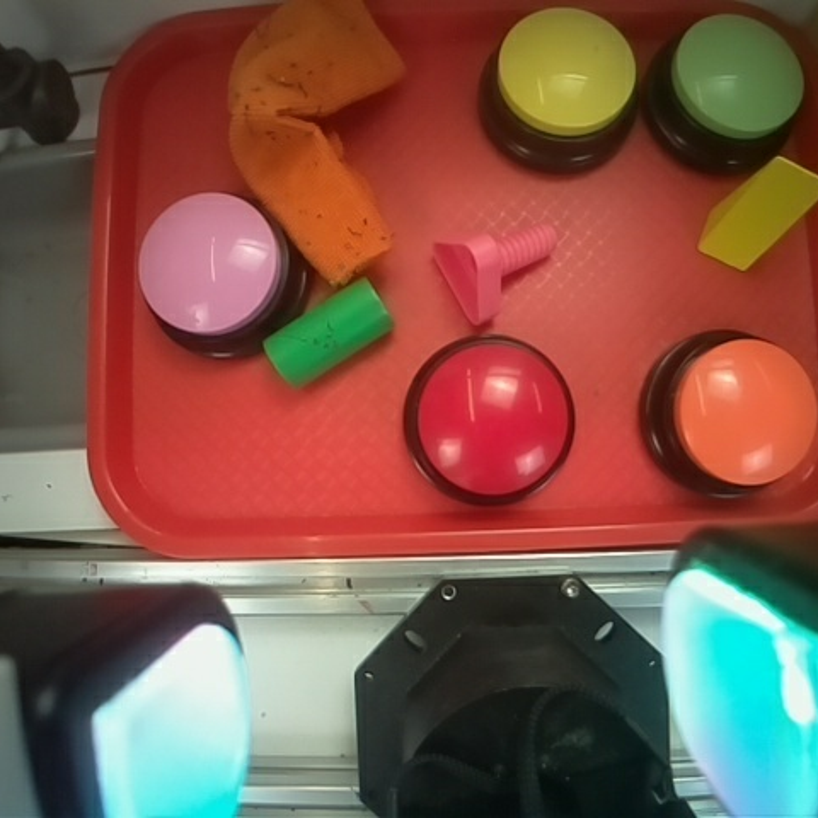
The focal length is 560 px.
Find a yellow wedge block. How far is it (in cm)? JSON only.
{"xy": [762, 213], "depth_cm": 27.5}
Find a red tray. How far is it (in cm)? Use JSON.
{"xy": [150, 493], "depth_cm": 30.0}
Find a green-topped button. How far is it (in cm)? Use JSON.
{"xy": [735, 77], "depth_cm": 28.1}
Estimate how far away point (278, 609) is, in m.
0.29
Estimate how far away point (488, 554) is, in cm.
29.8
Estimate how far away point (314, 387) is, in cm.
30.4
